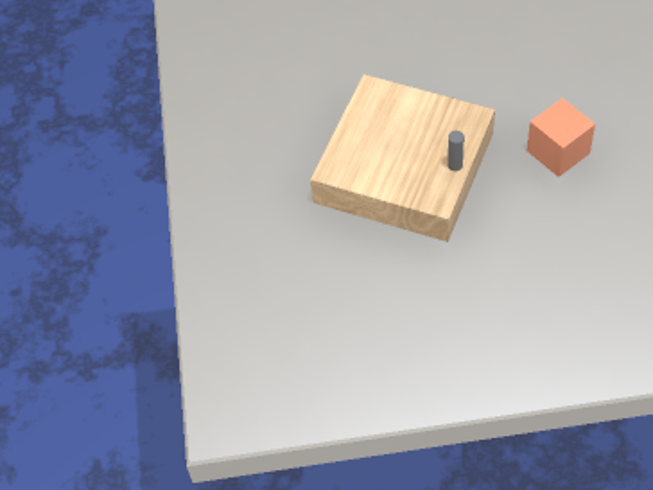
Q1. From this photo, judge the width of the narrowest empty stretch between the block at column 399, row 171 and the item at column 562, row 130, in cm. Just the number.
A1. 2.9

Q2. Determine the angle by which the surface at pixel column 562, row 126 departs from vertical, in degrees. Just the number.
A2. 90

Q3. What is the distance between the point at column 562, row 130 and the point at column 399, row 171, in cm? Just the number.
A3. 12.4

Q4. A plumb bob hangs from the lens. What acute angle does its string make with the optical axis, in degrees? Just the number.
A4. 35

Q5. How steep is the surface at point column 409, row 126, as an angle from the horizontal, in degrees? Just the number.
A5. 0

